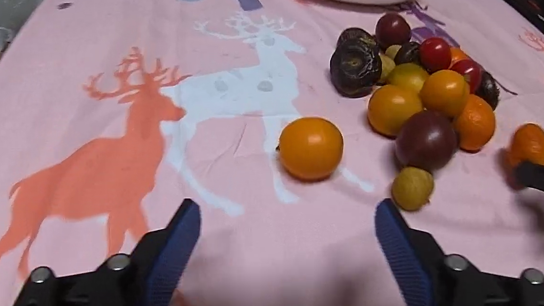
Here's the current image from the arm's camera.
If the red tomato at (434, 51) and the orange at (310, 148) swapped places, which way would the red tomato at (434, 51) have to move across the image, left or right?
(A) left
(B) right
A
Seen from the camera, does reaching the orange at (310, 148) from its right put the hand between the red tomato at (434, 51) and the orange at (310, 148)?
(A) no
(B) yes
B
